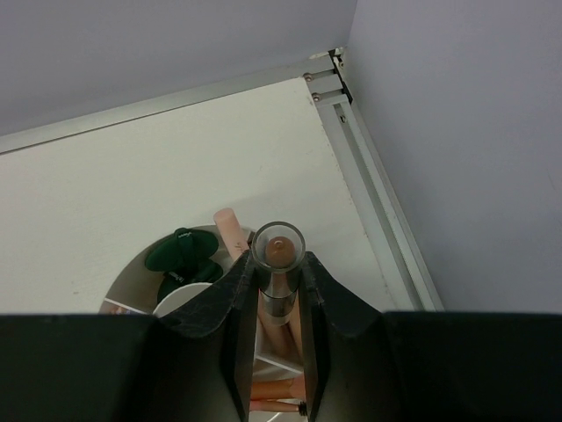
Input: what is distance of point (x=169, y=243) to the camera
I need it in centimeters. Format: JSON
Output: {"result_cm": 23.0}
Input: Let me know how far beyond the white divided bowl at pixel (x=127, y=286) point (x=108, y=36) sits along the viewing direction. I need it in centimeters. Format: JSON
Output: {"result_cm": 8.3}
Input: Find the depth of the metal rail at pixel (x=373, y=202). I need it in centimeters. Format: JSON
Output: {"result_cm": 35.4}
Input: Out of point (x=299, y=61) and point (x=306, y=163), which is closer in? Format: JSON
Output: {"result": "point (x=306, y=163)"}
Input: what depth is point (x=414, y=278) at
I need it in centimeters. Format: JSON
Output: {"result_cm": 33.0}
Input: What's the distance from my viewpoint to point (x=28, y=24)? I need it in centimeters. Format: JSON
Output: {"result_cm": 28.1}
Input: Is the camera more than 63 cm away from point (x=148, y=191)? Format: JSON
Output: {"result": false}
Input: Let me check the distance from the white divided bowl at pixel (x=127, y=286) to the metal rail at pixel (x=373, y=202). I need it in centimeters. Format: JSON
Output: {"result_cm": 24.1}
